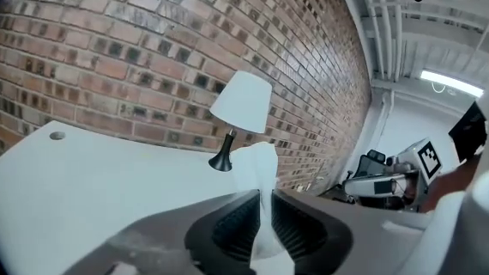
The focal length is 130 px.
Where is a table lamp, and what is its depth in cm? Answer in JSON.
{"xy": [243, 102], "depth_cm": 39.2}
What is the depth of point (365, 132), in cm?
245.6
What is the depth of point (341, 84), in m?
1.175
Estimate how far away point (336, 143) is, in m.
1.602
